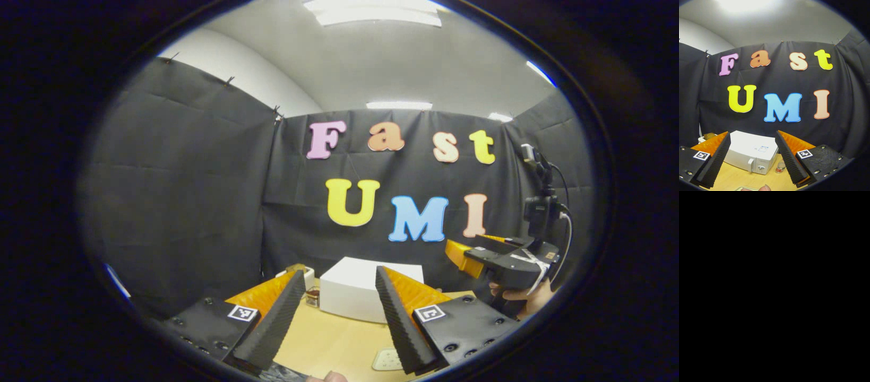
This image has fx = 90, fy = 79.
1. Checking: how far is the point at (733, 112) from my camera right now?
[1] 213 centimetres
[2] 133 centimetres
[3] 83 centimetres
3
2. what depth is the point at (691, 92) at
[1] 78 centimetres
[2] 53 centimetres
1
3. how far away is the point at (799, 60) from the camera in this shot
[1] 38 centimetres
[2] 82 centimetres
2
